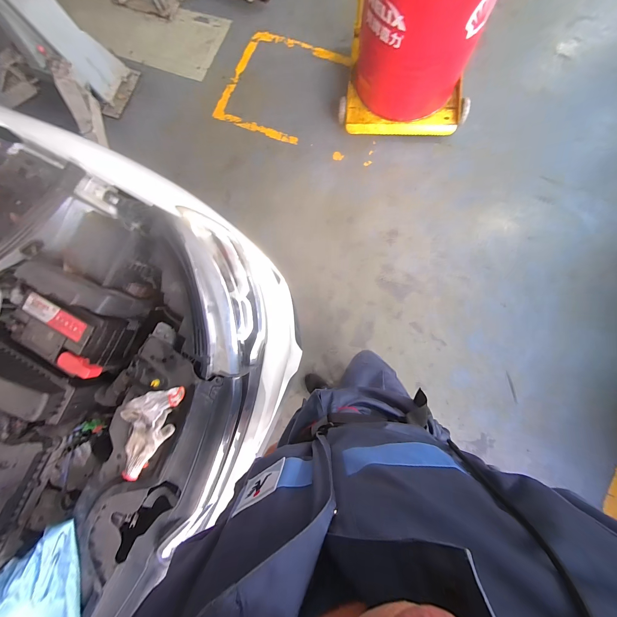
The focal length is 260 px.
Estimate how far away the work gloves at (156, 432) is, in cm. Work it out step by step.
Opposite edges: (156, 391), (130, 481)
Physical size ~ 22.8 cm
Apparent size = sqrt((156 - 130)**2 + (481 - 391)**2) = 94 px
Depth = focal length * physical size / apparent size = 260 * 22.8 / 94 = 63.1 cm
